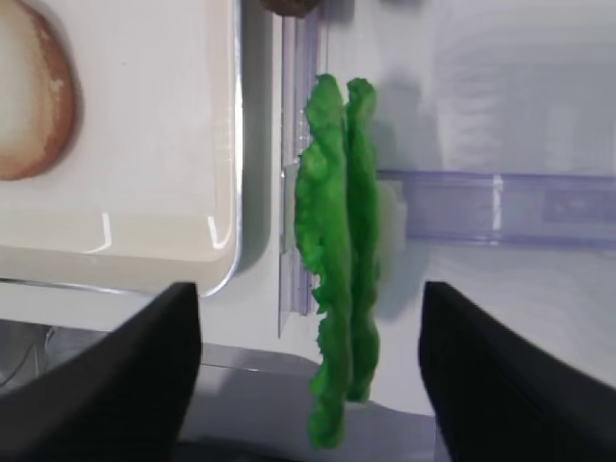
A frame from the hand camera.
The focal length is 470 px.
depth reading for pixel (x=188, y=272) = 24 centimetres.
lens-to-pixel (x=166, y=327) distance = 10 centimetres.
pixel (x=461, y=212) depth from viewpoint = 22 centimetres.
pixel (x=508, y=243) z distance from camera = 22 centimetres.
pixel (x=508, y=243) / pixel (x=320, y=385) distance = 14 centimetres.
pixel (x=521, y=271)/pixel (x=320, y=385) farther from lens = Pixel (x=521, y=271).
